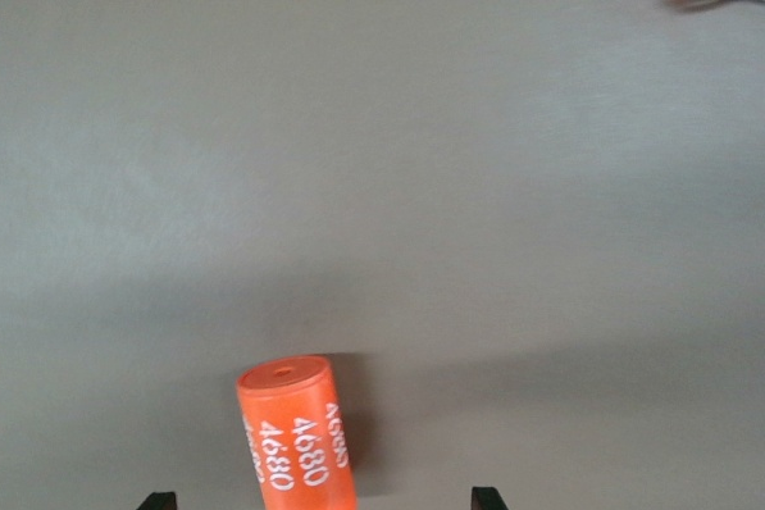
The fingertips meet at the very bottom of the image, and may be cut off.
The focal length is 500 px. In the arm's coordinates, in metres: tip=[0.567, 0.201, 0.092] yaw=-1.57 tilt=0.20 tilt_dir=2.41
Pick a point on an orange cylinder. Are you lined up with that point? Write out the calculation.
Orange cylinder: pixel (299, 447)
Going straight down, the gripper lands at: (365, 386)
Error right in the image ≈ -0.024 m
Error up in the image ≈ -0.012 m
Image right, in the arm's axes = (cos(yaw), sin(yaw)) = (cos(-1.57), sin(-1.57)) = (0.001, -1.000)
Image up, in the arm's axes = (-sin(yaw), cos(yaw)) = (1.000, 0.001)
Move = error right * image right + error up * image up = -0.024 * (0.001, -1.000) + (-0.012) * (1.000, 0.001) = (-0.012, 0.024) m
New position = tip + move = (0.567, 0.201) + (-0.012, 0.024) = (0.555, 0.225) m
Distance to move = sqrt((-0.012)^2 + 0.024^2) = 0.027 m
Lined up (within 0.02 m)? 0.027 >= 0.02, so no
